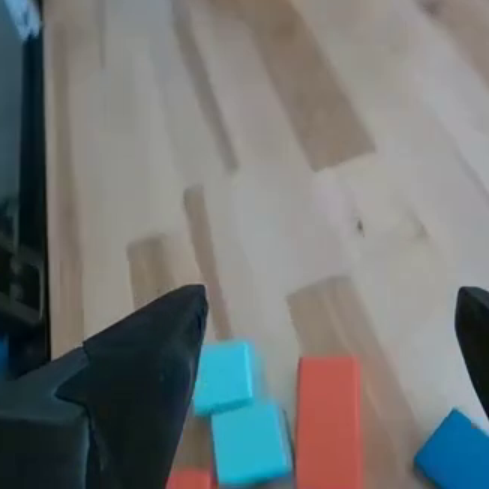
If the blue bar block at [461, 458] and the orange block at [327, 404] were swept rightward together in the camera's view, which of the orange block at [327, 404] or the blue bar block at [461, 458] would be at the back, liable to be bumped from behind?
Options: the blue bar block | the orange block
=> the orange block
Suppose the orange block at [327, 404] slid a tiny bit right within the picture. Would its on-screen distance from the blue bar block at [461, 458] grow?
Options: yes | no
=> no
